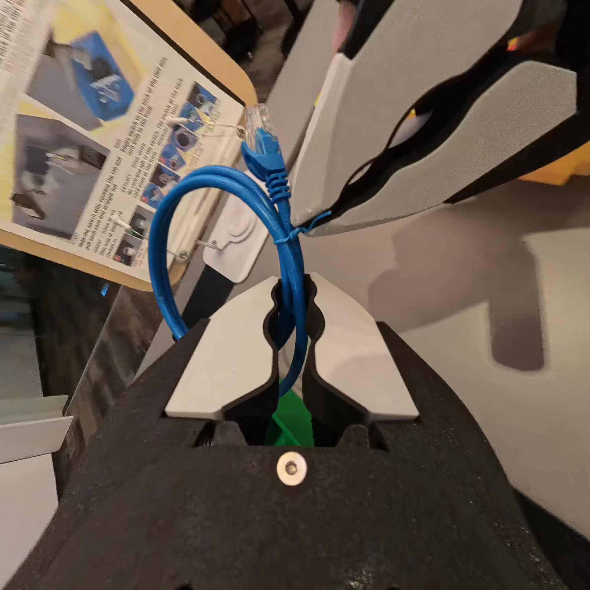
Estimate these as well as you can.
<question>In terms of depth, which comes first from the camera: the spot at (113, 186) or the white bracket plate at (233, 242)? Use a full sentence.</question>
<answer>Of the spot at (113, 186) and the white bracket plate at (233, 242), the lower depth value goes to the spot at (113, 186).</answer>
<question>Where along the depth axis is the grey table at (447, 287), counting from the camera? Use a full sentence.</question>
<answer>The estimated depth of the grey table at (447, 287) from the camera is 28.9 cm.</answer>
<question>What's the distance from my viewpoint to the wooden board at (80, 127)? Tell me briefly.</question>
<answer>The wooden board at (80, 127) sits 28.4 cm from the camera.</answer>
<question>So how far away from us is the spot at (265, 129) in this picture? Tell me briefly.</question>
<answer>The spot at (265, 129) sits 10.4 cm from the camera.</answer>
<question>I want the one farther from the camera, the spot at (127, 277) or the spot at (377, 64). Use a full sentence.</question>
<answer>In terms of distance to the camera, between the spot at (127, 277) and the spot at (377, 64) the larger belongs to the spot at (127, 277).</answer>
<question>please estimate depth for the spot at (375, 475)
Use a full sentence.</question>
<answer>From the lens, the spot at (375, 475) is about 4.8 cm away.</answer>
